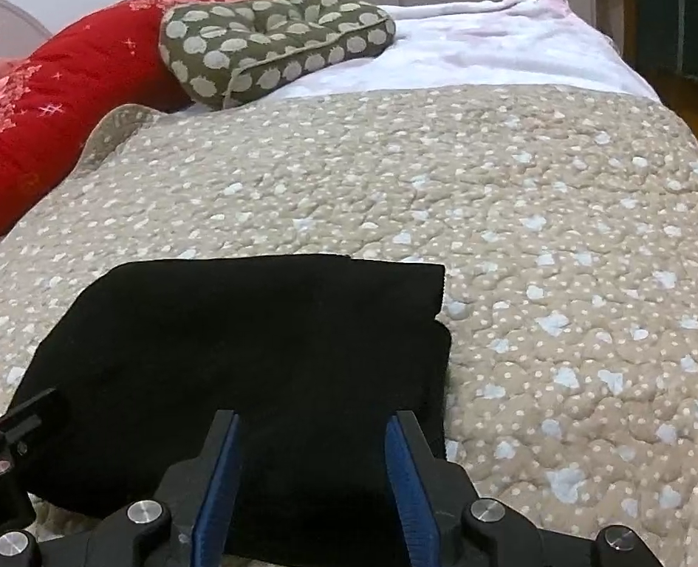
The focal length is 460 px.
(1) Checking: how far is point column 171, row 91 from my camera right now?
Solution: 65.4 centimetres
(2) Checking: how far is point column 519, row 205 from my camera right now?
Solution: 32.0 centimetres
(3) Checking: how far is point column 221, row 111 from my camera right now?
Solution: 59.8 centimetres
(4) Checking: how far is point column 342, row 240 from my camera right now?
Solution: 32.0 centimetres
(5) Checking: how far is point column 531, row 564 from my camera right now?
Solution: 6.1 centimetres
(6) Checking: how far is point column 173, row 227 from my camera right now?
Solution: 37.2 centimetres
